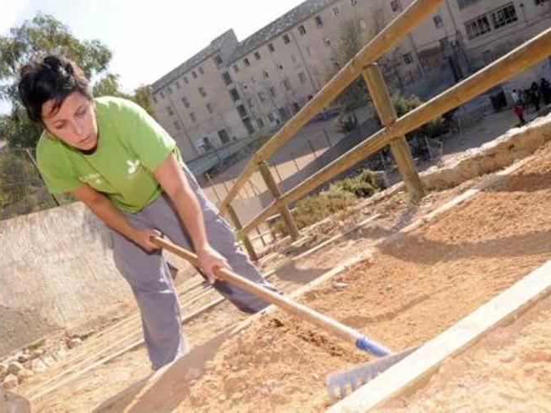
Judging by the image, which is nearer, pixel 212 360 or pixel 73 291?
pixel 212 360

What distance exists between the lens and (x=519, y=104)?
2169 cm

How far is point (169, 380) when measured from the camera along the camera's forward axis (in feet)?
6.65

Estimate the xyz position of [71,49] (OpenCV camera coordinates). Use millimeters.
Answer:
(-10611, -8156, 25062)

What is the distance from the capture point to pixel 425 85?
3395cm

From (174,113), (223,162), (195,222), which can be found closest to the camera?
(195,222)

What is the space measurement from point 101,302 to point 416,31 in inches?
1344

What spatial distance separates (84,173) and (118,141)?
0.28 m

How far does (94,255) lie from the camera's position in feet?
22.7

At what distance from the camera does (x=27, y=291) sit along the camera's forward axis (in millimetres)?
5870

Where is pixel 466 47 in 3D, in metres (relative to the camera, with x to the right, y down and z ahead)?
(12.52, -10.42, 32.31)

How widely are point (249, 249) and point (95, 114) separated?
4.51m

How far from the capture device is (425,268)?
230 cm

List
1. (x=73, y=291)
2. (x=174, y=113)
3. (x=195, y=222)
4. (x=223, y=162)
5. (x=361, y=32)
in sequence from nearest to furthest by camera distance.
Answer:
1. (x=195, y=222)
2. (x=73, y=291)
3. (x=361, y=32)
4. (x=223, y=162)
5. (x=174, y=113)

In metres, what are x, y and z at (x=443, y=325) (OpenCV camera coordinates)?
(0.60, 0.43, 1.76)

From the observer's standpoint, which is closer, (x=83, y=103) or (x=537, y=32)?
(x=83, y=103)

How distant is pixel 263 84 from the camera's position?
4870 cm

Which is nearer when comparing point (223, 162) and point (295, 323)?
point (295, 323)

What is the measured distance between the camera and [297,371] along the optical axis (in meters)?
1.76

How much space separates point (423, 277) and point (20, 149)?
7.84m

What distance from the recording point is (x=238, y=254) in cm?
262

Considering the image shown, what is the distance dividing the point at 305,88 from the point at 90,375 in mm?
44349

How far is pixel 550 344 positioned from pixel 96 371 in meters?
2.63
